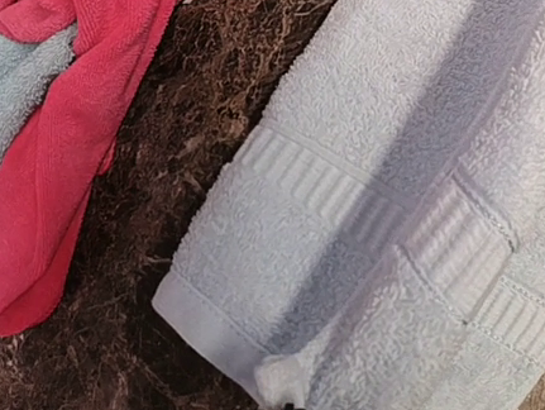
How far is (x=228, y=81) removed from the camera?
0.654ft

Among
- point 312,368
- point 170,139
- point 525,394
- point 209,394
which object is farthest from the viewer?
point 170,139

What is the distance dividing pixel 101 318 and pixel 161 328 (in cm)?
3.5

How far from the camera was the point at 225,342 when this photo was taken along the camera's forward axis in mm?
170

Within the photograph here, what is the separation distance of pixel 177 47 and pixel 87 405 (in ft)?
0.635

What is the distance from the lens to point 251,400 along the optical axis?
175mm

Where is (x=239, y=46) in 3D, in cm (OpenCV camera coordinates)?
(-1.6, -7.7, 20.0)

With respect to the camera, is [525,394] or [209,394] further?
[209,394]

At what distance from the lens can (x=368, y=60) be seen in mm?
169

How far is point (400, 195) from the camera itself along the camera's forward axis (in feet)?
0.520

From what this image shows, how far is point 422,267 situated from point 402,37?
0.329 ft

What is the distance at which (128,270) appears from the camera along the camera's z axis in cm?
20.1

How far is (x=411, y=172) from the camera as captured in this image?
159 millimetres

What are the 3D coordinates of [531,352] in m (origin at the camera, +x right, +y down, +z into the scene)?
(0.102, 0.058, 0.143)

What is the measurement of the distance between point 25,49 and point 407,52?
6.82 inches

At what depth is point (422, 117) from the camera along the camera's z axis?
0.161 metres

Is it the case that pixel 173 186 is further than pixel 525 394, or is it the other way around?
pixel 173 186

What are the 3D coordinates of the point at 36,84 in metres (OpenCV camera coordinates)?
(-0.107, -0.054, 0.171)

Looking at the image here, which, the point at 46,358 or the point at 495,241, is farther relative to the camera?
the point at 46,358

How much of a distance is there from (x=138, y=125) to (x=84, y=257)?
0.073 metres

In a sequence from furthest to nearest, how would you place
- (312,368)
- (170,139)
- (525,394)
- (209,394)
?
(170,139) → (209,394) → (525,394) → (312,368)

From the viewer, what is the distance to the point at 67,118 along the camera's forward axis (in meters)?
0.174

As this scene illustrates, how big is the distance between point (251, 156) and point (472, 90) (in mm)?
95
